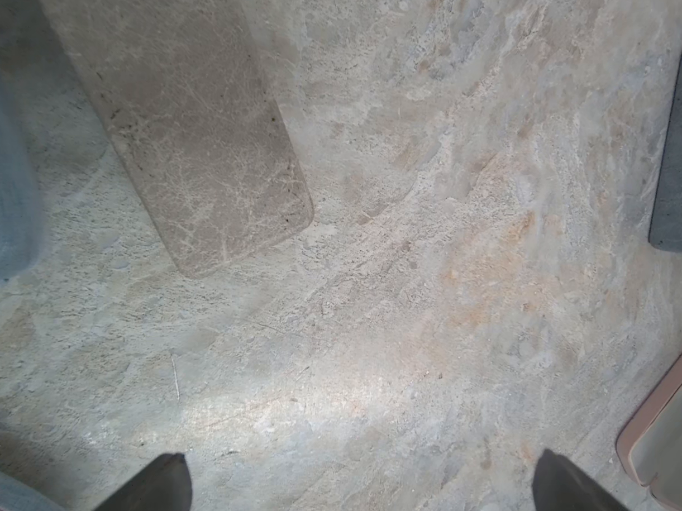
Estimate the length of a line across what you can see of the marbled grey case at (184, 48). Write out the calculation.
Actual size ~ 6.4 cm
Endpoints: (89, 96), (245, 18)
Size in the image = sqrt((245 - 89)**2 + (96 - 18)**2) = 174 px
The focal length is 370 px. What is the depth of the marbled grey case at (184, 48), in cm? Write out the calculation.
Depth = focal length * actual size / size in the image = 370 * 6.4 / 174 = 13.6 cm
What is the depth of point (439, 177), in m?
0.237
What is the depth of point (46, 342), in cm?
16.8
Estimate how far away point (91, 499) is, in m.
0.185
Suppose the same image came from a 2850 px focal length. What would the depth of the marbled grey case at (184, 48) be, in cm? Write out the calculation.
Depth = focal length * actual size / size in the image = 2850 * 6.4 / 174 = 104.8 cm
